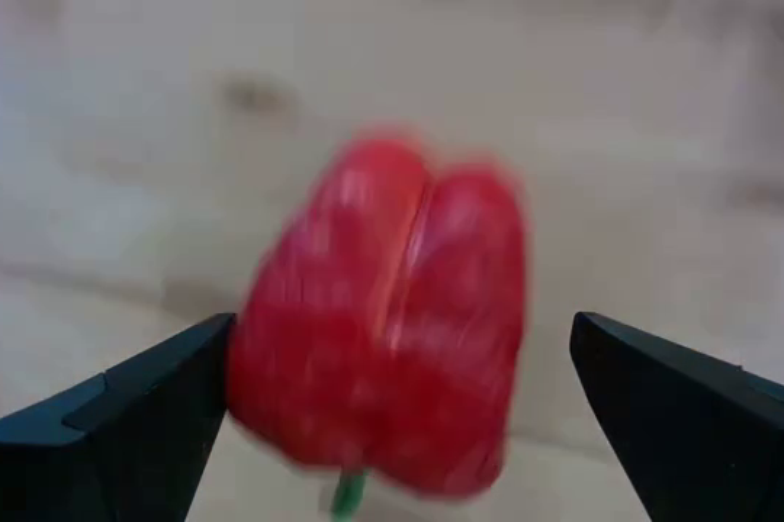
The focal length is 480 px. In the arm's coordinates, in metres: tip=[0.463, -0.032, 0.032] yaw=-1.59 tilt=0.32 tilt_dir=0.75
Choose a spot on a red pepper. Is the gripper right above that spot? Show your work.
Red pepper: at (379, 332)
Going straight down, the gripper lands at: (418, 342)
Error right in the image ~ -0.005 m
Error up in the image ~ 0.008 m
Image right, in the arm's axes = (cos(yaw), sin(yaw)) = (cos(-1.59), sin(-1.59)) = (-0.019, -1.000)
Image up, in the arm's axes = (-sin(yaw), cos(yaw)) = (1.000, -0.019)
Move = error right * image right + error up * image up = -0.005 * (-0.019, -1.000) + 0.008 * (1.000, -0.019) = (0.008, 0.005) m
Goal = tip + move = (0.463, -0.032) + (0.008, 0.005) = (0.471, -0.027) m
Length of the move = sqrt(0.008**2 + 0.005**2) = 0.009 m
Lined up (within 0.02 m)? 0.009 < 0.02, so yes
